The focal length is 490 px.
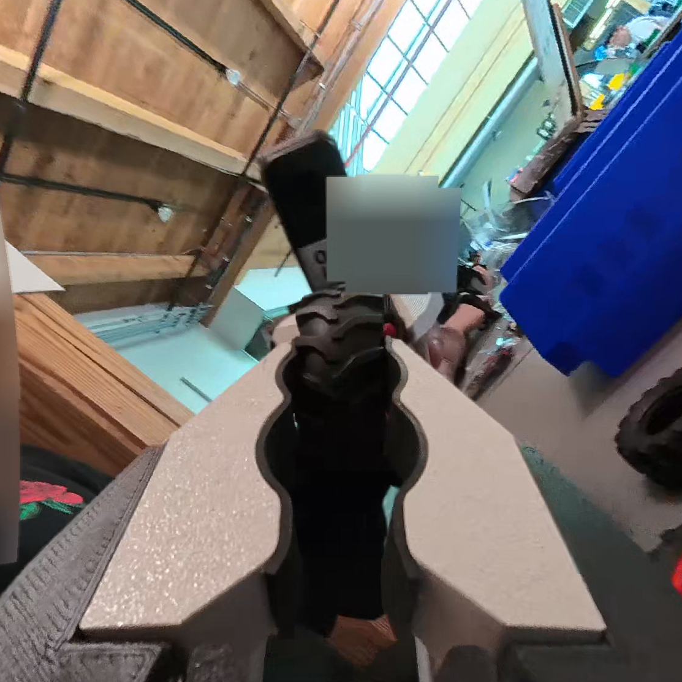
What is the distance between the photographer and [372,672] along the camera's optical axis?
0.43 meters

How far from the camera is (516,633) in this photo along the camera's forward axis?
59 mm

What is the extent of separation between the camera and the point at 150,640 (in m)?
0.06

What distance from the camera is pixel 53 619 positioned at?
6.0 centimetres

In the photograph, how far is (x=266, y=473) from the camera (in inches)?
3.34

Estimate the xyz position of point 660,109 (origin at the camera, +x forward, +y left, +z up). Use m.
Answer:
(0.302, -0.185, 0.131)

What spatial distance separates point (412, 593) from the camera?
6.8 cm

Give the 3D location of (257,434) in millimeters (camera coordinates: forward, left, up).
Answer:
(94, 16, -19)

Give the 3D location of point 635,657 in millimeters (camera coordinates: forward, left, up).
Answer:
(56, -36, -39)

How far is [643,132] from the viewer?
0.31m

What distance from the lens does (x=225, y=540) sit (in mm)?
71

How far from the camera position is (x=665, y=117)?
303 mm
